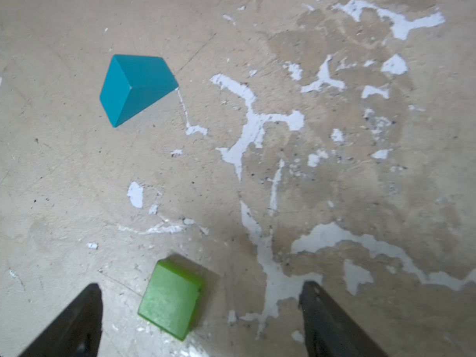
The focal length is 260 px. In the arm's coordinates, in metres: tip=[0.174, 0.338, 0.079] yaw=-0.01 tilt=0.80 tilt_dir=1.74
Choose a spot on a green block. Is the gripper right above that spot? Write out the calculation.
Green block: at (171, 299)
Going straight down, the gripper lands at: (220, 275)
Offset right in the picture ≈ -0.026 m
Offset up in the picture ≈ -0.010 m
Picture right, in the arm's axes = (cos(yaw), sin(yaw)) = (cos(-0.01), sin(-0.01)) = (1.000, -0.010)
Picture up, in the arm's axes = (-sin(yaw), cos(yaw)) = (0.010, 1.000)
Move = offset right · picture right + offset up · picture up = -0.026 · (1.000, -0.010) + (-0.010) · (0.010, 1.000) = (-0.026, -0.010) m
New position = tip + move = (0.174, 0.338) + (-0.026, -0.010) = (0.148, 0.328) m
Length of the move = √((-0.026)² + (-0.010)²) = 0.028 m
Lined up (within 0.02 m)? 0.028 ≥ 0.02, so no
